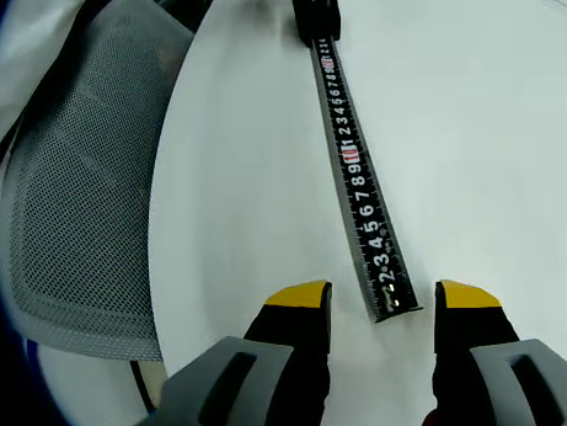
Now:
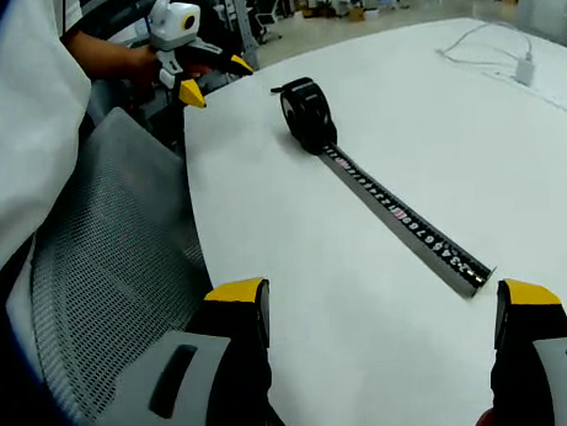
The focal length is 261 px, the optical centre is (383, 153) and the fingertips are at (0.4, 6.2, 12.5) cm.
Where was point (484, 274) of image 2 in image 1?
[404, 301]
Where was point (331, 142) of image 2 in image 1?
[331, 35]
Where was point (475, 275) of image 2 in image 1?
[394, 296]
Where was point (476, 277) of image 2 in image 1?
[393, 300]
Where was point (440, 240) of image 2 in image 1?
[380, 220]
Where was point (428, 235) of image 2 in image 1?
[368, 204]
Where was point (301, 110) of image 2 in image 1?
out of view
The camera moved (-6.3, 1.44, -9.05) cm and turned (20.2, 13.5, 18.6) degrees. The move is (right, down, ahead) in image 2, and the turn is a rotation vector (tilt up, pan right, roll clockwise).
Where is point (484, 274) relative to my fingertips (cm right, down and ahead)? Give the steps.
Match in image 1: (404, 301)
Lens distortion: significant, but it mostly cancels in the depth
Corrected for the turn = (404, 301) rotated by (-20.2, -13.5, -18.6) degrees = (418, 445)
Disparity in y = 445 - 274 = 171 px
Pixels from centre = 445 - 153 = 292 px
Depth = (focal length * move down - pixels from centre * move ahead) / disparity = (261 * 1.44 - 292 * (-9.05)) / 171 = (375.84 - (-2642.6)) / 171 = 3018.44 / 171 = 17.7 cm
Right of the camera ≈ 7.9 cm
Down from the camera ≈ 9.5 cm
From the fingertips = (right, down, depth) - fingertips = (7.9, 9.5, 17.7) - (0.4, 6.2, 12.5) = (7.5, 3.3, 5.2) cm
Between the fingers? no
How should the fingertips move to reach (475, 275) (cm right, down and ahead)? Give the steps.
Match in image 1: (394, 296)
Lens distortion: significant, but it mostly cancels in the depth
Corrected for the turn = (394, 296) rotated by (-20.2, -13.5, -18.6) degrees = (404, 444)
Disparity in y = 444 - 275 = 169 px
Pixels from centre = 444 - 153 = 291 px
Depth = (focal length * move down - pixels from centre * move ahead) / disparity = (261 * 1.44 - 291 * (-9.05)) / 169 = (375.84 - (-2633.55)) / 169 = 3009.39 / 169 = 17.8 cm
Right of the camera ≈ 7.2 cm
Down from the camera ≈ 9.5 cm
From the fingertips = (right, down, depth) - fingertips = (7.2, 9.5, 17.8) - (0.4, 6.2, 12.5) = (6.8, 3.3, 5.3) cm
Between the fingers? no
